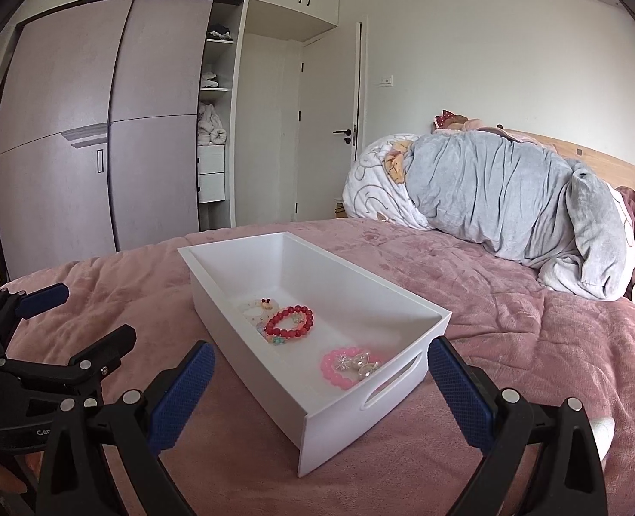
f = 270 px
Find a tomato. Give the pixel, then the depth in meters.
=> I can't tell, because I don't see any tomato.
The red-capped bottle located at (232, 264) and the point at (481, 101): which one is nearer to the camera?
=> I don't see the red-capped bottle anywhere in the frame.
